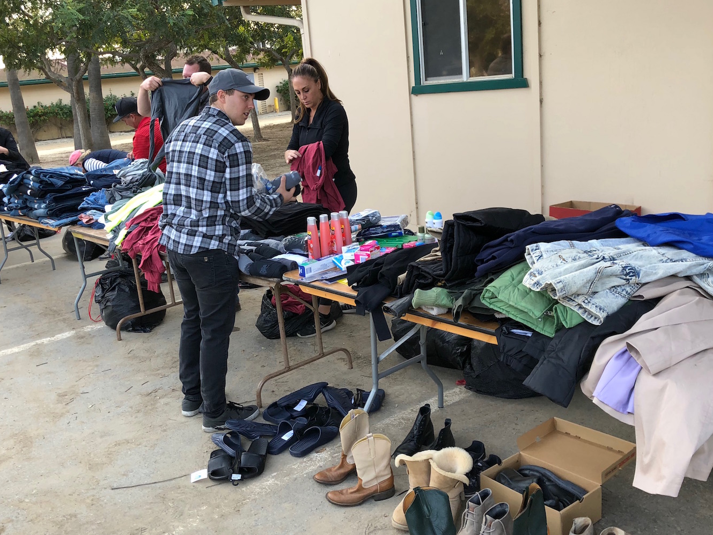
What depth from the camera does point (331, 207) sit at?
5143mm

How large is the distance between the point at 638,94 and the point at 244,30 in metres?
14.9

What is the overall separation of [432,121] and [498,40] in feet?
3.39

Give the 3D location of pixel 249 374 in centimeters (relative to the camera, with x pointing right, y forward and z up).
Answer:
(-73, 472, -73)

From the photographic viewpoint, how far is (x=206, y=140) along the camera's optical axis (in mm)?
3516

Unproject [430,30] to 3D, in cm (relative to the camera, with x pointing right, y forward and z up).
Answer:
(73, 695, 233)

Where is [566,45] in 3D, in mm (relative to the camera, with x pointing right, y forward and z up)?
(1734, 5894, 1836)

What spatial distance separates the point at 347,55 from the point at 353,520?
5.77m

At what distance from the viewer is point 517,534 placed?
2496 mm

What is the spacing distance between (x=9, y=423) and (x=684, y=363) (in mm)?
3861

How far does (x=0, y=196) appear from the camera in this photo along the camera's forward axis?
7242 mm

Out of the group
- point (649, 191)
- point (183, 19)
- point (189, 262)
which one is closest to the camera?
point (189, 262)

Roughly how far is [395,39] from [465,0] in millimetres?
891

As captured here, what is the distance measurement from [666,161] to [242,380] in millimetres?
3571

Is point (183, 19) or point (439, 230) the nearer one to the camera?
point (439, 230)

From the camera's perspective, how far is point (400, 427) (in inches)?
152

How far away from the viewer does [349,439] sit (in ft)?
11.0

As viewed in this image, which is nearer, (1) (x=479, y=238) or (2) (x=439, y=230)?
(1) (x=479, y=238)

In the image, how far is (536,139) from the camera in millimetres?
6233

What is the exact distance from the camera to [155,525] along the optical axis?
3156 mm

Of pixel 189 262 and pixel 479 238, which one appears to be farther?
pixel 189 262

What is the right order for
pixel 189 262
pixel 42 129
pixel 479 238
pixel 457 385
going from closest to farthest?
pixel 479 238 < pixel 189 262 < pixel 457 385 < pixel 42 129

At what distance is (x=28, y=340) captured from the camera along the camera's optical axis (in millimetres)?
5797
